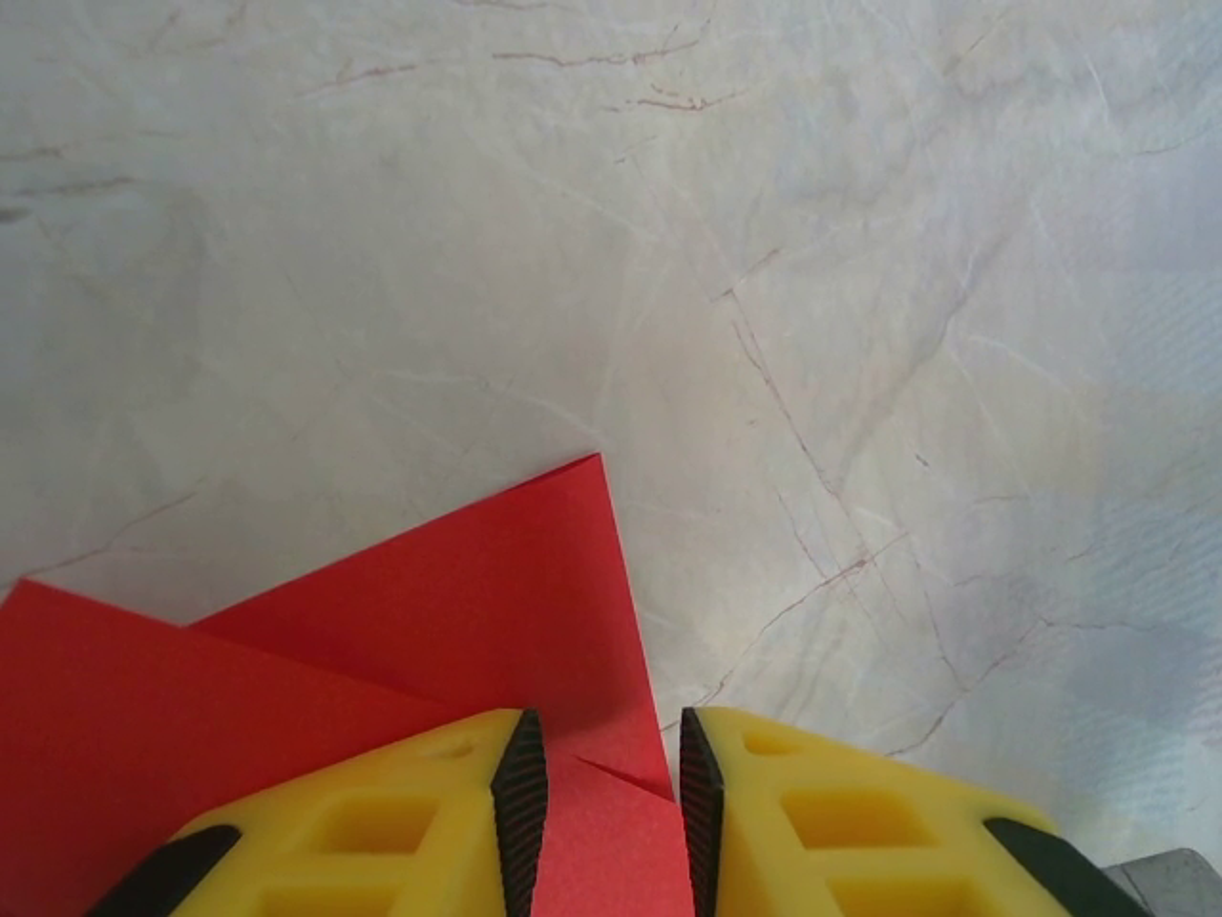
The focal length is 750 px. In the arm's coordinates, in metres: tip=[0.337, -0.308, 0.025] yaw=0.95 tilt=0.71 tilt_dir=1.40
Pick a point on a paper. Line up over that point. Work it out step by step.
Paper: at (480, 612)
Spot straight below the gripper: (580, 727)
Gap right in the image ≈ -0.014 m
Gap up in the image ≈ 0.020 m
Image right, in the arm's axes = (cos(yaw), sin(yaw)) = (cos(0.95), sin(0.95)) = (0.582, 0.813)
Image up, in the arm's axes = (-sin(yaw), cos(yaw)) = (-0.813, 0.582)
Move = gap right · image right + gap up · image up = -0.014 · (0.582, 0.813) + 0.020 · (-0.813, 0.582) = (-0.024, 0.000) m
Goal = tip + move = (0.337, -0.308) + (-0.024, 0.000) = (0.313, -0.308) m
Length of the move = √((-0.024)² + 0.000²) = 0.024 m
Lined up before moving (within 0.02 m)? 0.024 ≥ 0.02, so no
